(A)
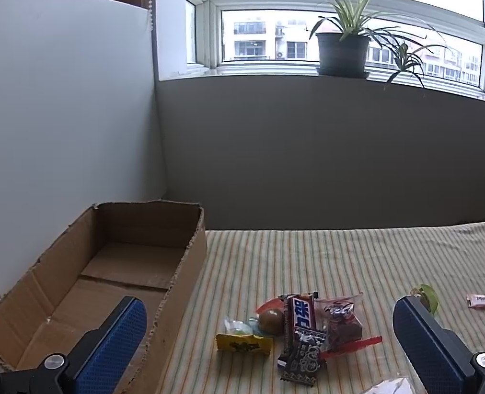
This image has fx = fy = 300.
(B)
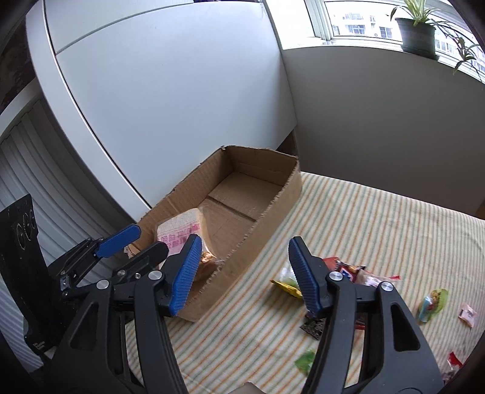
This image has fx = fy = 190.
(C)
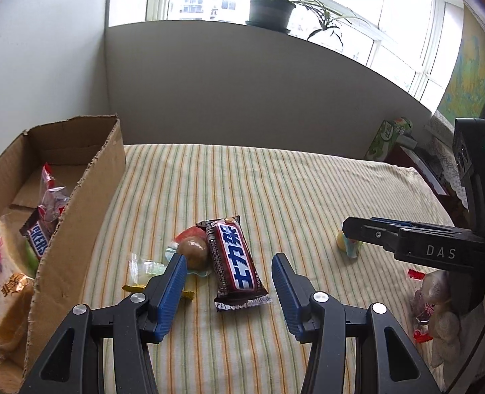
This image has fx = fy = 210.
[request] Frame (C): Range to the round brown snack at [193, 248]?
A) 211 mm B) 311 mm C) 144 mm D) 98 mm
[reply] C) 144 mm
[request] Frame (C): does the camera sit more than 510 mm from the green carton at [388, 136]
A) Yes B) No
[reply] A) Yes
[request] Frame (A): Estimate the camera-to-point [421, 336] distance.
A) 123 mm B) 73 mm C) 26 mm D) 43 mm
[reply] B) 73 mm
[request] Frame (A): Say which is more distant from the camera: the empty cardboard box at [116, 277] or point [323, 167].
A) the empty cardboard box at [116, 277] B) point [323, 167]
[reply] B) point [323, 167]
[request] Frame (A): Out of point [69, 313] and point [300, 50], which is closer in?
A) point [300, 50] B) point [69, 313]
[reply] B) point [69, 313]
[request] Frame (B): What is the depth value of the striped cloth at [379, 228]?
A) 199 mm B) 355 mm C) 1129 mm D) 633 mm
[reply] A) 199 mm
